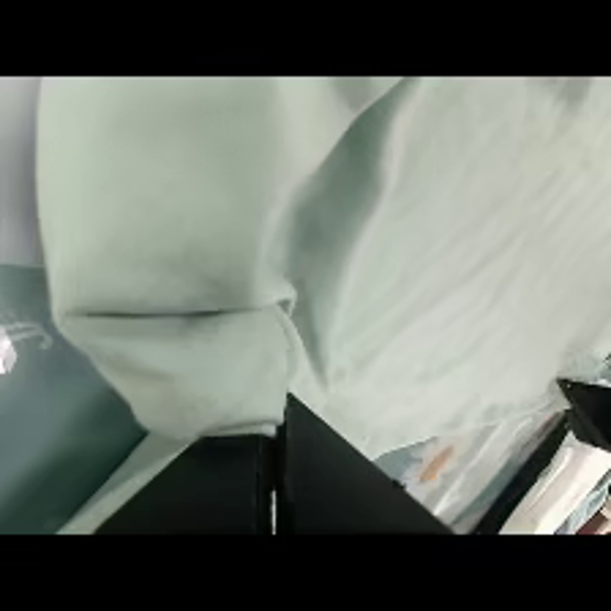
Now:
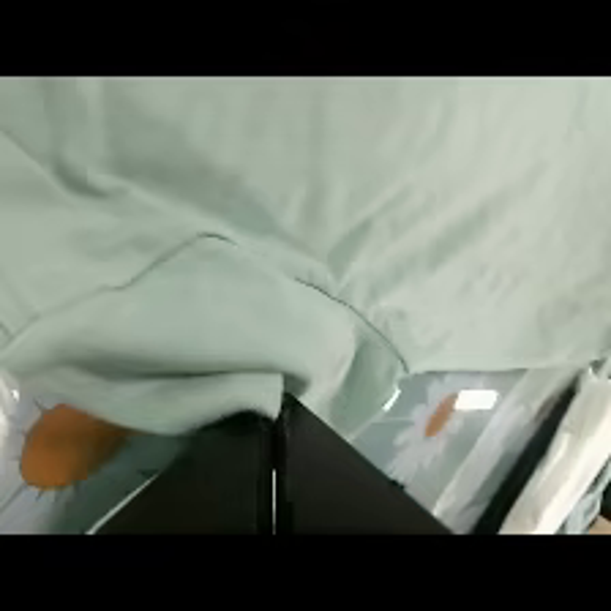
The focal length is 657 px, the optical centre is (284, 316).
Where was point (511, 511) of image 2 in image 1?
[511, 511]
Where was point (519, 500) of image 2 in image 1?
[520, 502]
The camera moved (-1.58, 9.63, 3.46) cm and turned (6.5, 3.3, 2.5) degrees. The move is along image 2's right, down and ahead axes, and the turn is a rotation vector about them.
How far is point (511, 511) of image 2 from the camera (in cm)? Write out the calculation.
Same point in image 1: (511, 511)
Lens distortion: small
Corrected for the turn = (511, 511) rotated by (-6.5, -3.3, -2.5) degrees = (488, 581)
Disparity in y = 581 - 511 = 70 px
Pixels from centre = 581 - 316 = 265 px
Depth = (focal length * move down - pixels from centre * move ahead) / disparity = (657 * 9.63 - 265 * 3.46) / 70 = (6326.91 - 916.9) / 70 = 5410.01 / 70 = 77.3 cm
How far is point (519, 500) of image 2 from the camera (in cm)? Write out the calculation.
Same point in image 1: (520, 502)
Lens distortion: small
Corrected for the turn = (520, 502) rotated by (-6.5, -3.3, -2.5) degrees = (496, 571)
Disparity in y = 571 - 500 = 71 px
Pixels from centre = 571 - 316 = 255 px
Depth = (focal length * move down - pixels from centre * move ahead) / disparity = (657 * 9.63 - 255 * 3.46) / 71 = (6326.91 - 882.3) / 71 = 5444.61 / 71 = 76.7 cm
